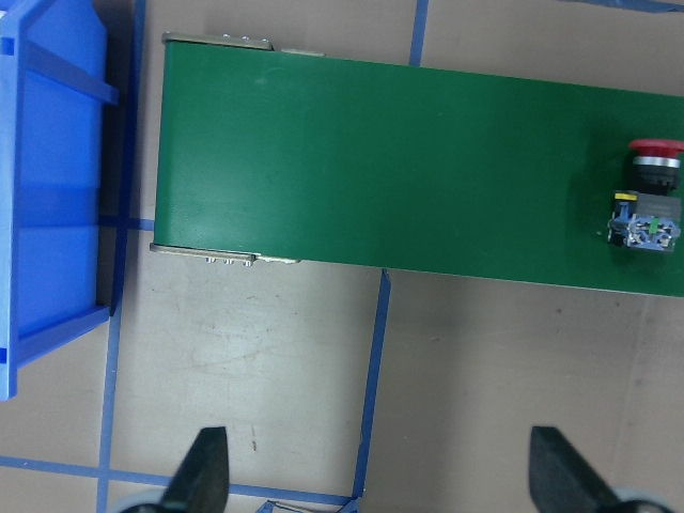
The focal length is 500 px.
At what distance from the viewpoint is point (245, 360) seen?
17.90 inches

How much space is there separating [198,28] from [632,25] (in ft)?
1.223

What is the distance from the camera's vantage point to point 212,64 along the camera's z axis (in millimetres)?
360

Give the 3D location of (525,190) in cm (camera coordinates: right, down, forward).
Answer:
(13.6, -5.1, 37.5)

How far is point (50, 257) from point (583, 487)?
372mm

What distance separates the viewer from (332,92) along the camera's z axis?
365 mm

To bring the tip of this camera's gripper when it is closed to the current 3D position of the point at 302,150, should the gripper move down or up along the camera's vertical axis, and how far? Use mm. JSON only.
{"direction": "up", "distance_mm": 138}

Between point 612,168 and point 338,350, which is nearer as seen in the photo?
point 612,168

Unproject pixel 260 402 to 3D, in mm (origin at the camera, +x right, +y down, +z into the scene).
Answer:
(-78, 133, 459)

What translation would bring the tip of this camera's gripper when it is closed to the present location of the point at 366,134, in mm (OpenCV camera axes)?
(3, -150, 209)

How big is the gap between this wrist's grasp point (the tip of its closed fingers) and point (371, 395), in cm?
30.7

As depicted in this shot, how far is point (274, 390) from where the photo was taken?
45.8cm

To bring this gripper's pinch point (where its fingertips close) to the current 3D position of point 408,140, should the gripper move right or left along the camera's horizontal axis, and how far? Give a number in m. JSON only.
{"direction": "right", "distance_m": 0.035}

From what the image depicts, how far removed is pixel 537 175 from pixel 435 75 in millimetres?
107

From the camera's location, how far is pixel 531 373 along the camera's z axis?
0.457 m

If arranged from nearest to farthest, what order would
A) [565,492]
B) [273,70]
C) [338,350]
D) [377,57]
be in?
[565,492] < [273,70] < [377,57] < [338,350]

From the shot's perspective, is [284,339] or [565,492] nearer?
[565,492]

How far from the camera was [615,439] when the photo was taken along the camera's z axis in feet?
1.522

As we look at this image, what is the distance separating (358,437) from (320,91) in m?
0.308

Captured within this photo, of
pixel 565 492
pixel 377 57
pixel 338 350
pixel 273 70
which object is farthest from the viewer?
pixel 338 350

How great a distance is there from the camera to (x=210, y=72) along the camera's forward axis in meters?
0.361

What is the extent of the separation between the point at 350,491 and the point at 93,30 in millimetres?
456

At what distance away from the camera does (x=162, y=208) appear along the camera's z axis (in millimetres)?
371

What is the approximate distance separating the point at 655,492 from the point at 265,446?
1.226ft

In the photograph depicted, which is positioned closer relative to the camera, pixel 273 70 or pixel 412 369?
pixel 273 70

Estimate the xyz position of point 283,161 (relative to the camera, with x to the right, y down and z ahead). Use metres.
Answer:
(-0.046, -0.072, 0.370)

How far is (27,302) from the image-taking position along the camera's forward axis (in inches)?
13.23
